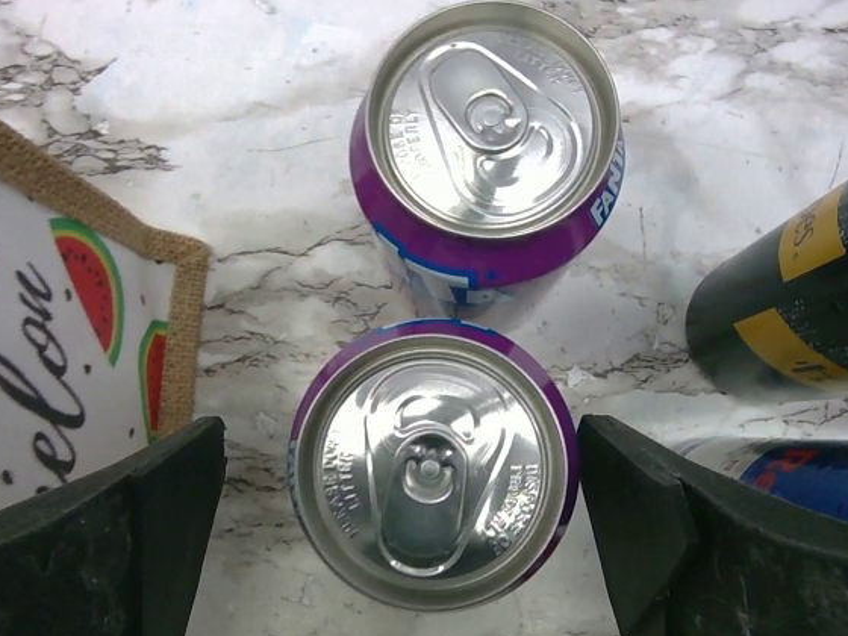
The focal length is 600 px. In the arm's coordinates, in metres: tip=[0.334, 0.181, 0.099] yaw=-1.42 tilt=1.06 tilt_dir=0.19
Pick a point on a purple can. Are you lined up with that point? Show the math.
Purple can: at (433, 473)
Going straight down, the gripper lands at: (401, 427)
Gap right in the picture ≈ 0.009 m
Gap up in the picture ≈ -0.012 m
Picture right, in the arm's axes = (cos(yaw), sin(yaw)) = (cos(-1.42), sin(-1.42)) = (0.150, -0.989)
Picture up, in the arm's axes = (-sin(yaw), cos(yaw)) = (0.989, 0.150)
Move = gap right × picture right + gap up × picture up = 0.009 × (0.150, -0.989) + (-0.012) × (0.989, 0.150) = (-0.011, -0.011) m
New position = tip + move = (0.334, 0.181) + (-0.011, -0.011) = (0.323, 0.170) m
Distance to move = √((-0.011)² + (-0.011)²) = 0.016 m
Lined up (within 0.02 m)? 0.016 < 0.02, so yes
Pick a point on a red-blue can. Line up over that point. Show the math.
Red-blue can: at (812, 480)
Going straight down, the gripper lands at: (401, 427)
Gap right in the picture ≈ 0.096 m
Gap up in the picture ≈ -0.015 m
Picture right, in the arm's axes = (cos(yaw), sin(yaw)) = (cos(-1.42), sin(-1.42)) = (0.150, -0.989)
Picture up, in the arm's axes = (-sin(yaw), cos(yaw)) = (0.989, 0.150)
Move = gap right × picture right + gap up × picture up = 0.096 × (0.150, -0.989) + (-0.015) × (0.989, 0.150) = (0.000, -0.097) m
New position = tip + move = (0.334, 0.181) + (0.000, -0.097) = (0.334, 0.084) m
Distance to move = √(0.000² + (-0.097)²) = 0.097 m
Lined up to begin with (within 0.02 m)? 0.097 ≥ 0.02, so no
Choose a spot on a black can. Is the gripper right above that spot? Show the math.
Black can: at (812, 291)
Going straight down, the gripper lands at: (401, 427)
Gap right in the picture ≈ 0.101 m
Gap up in the picture ≈ 0.030 m
Picture right, in the arm's axes = (cos(yaw), sin(yaw)) = (cos(-1.42), sin(-1.42)) = (0.150, -0.989)
Picture up, in the arm's axes = (-sin(yaw), cos(yaw)) = (0.989, 0.150)
Move = gap right × picture right + gap up × picture up = 0.101 × (0.150, -0.989) + 0.030 × (0.989, 0.150) = (0.045, -0.095) m
New position = tip + move = (0.334, 0.181) + (0.045, -0.095) = (0.379, 0.086) m
Distance to move = √(0.045² + (-0.095)²) = 0.105 m
Lined up (within 0.02 m)? 0.105 ≥ 0.02, so no
